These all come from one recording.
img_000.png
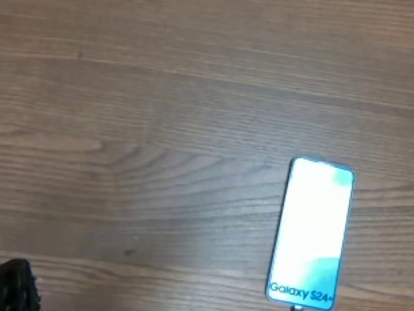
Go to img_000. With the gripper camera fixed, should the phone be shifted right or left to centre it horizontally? Left
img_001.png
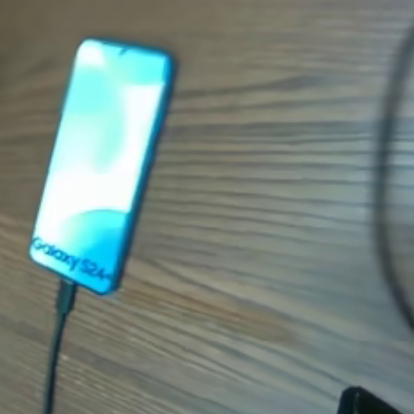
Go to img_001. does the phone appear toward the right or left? Left
